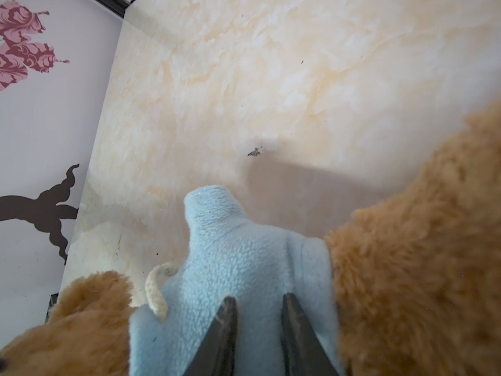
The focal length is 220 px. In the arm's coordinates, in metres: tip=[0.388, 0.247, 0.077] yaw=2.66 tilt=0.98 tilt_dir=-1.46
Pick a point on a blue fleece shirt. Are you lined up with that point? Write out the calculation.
Blue fleece shirt: pixel (241, 259)
Going straight down, the gripper lands at: (255, 306)
Gap right in the image ≈ -0.002 m
Gap up in the image ≈ 0.018 m
Image right, in the arm's axes = (cos(yaw), sin(yaw)) = (cos(2.66), sin(2.66)) = (-0.886, 0.463)
Image up, in the arm's axes = (-sin(yaw), cos(yaw)) = (-0.463, -0.886)
Move = gap right × image right + gap up × image up = -0.002 × (-0.886, 0.463) + 0.018 × (-0.463, -0.886) = (-0.007, -0.017) m
Target = tip + move = (0.388, 0.247) + (-0.007, -0.017) = (0.381, 0.230) m
Distance to move = √((-0.007)² + (-0.017)²) = 0.018 m
Lined up (within 0.02 m)? 0.018 < 0.02, so yes
